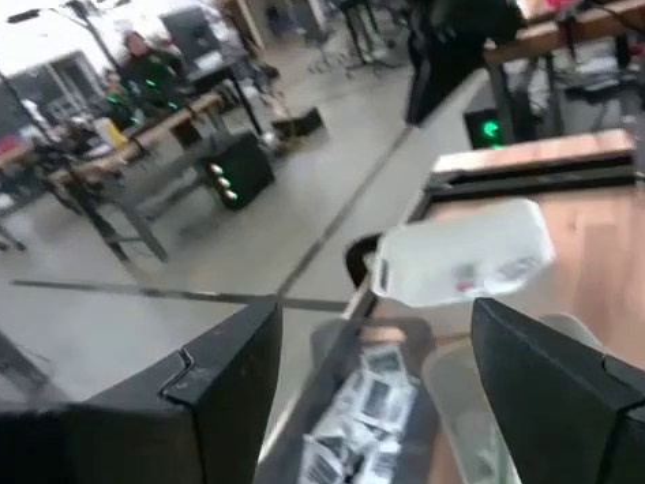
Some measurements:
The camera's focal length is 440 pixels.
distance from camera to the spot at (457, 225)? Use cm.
It's about 57.5 cm away.

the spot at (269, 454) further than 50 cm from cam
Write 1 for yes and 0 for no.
0

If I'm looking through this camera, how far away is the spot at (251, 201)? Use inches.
Maybe 136.9 in.

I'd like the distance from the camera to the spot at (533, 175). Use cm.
It's roughly 72.3 cm from the lens.

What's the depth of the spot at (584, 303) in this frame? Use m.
0.465 m, roughly.

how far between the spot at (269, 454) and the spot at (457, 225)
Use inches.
Just about 14.0 in.

